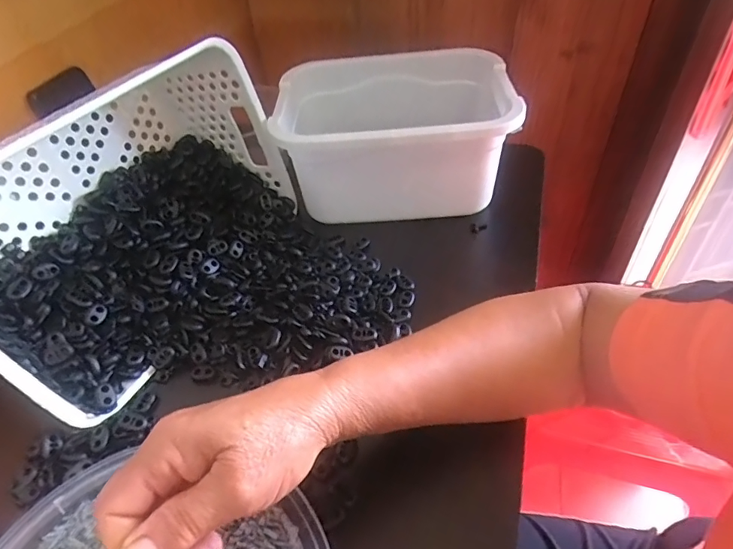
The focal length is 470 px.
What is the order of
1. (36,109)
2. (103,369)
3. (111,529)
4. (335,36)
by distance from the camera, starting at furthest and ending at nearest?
(335,36) → (36,109) → (103,369) → (111,529)

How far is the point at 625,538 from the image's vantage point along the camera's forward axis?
1.424ft

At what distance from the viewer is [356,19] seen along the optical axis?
0.789 m

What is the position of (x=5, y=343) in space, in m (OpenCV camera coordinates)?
(-0.296, 0.056, 0.389)

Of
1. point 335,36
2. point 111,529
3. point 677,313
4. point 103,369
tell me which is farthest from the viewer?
point 335,36

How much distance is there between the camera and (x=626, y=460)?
2.114ft

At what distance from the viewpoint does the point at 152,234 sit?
0.459m

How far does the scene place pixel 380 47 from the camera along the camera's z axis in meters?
0.804

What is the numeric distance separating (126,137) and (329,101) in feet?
0.838

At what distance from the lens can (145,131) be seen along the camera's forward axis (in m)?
0.513

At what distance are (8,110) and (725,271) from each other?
1.139 meters

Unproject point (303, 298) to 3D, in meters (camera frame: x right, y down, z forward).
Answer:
(-0.059, 0.022, 0.443)

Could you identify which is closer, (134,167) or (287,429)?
(287,429)

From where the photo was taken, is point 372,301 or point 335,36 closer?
point 372,301

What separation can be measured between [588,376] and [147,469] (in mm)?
287

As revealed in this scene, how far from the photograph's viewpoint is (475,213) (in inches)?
21.32

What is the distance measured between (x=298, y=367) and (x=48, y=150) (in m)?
0.307

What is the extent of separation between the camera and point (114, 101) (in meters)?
0.480

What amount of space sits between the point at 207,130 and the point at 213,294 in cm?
21.0

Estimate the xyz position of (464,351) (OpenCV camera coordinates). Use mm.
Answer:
(64, 50, 308)

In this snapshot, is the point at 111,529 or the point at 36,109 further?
the point at 36,109

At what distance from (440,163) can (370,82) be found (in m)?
0.218

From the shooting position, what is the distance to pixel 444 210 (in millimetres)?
538
